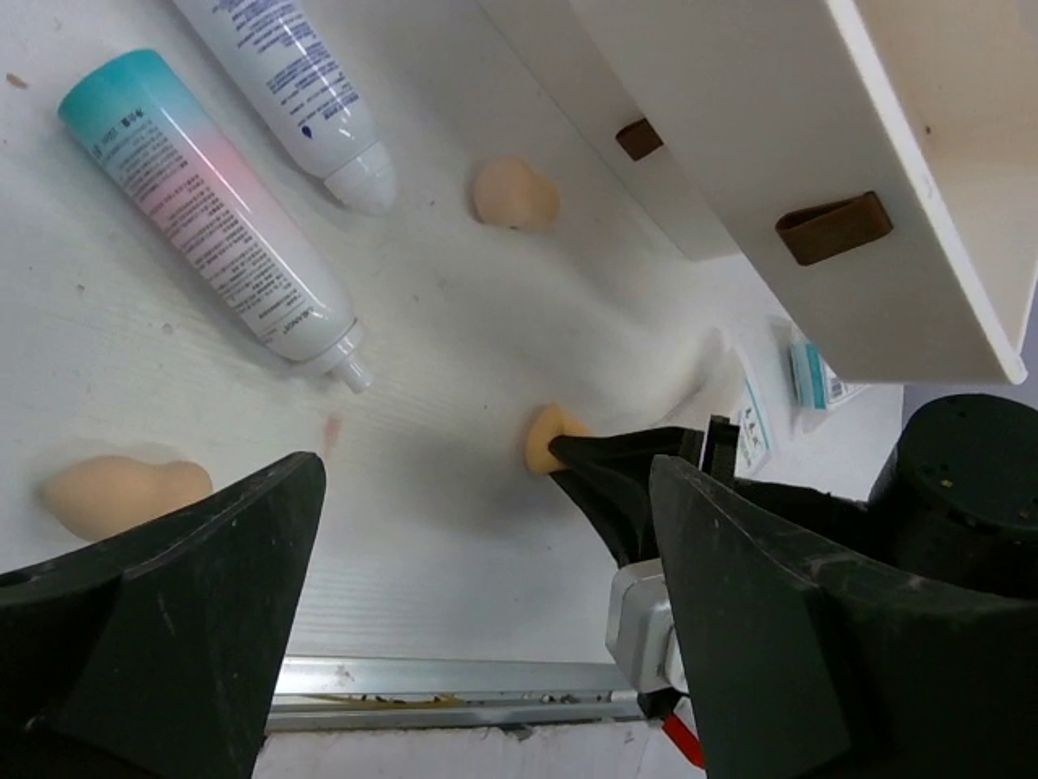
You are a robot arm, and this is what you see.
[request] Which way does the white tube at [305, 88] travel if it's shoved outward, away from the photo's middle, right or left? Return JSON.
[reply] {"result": "left"}
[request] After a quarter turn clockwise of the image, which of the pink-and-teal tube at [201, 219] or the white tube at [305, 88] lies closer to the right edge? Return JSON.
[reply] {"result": "the white tube"}
